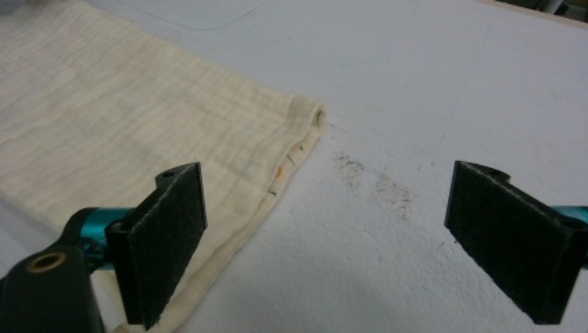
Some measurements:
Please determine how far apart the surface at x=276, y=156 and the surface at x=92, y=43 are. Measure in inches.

7.8 inches.

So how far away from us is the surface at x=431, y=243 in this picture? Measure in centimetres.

14.7 centimetres.

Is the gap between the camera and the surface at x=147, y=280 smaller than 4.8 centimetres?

Nope.

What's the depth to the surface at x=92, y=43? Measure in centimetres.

25.0 centimetres.

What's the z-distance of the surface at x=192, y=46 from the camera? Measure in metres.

0.251 metres.

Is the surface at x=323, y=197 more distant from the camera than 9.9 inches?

Nope.

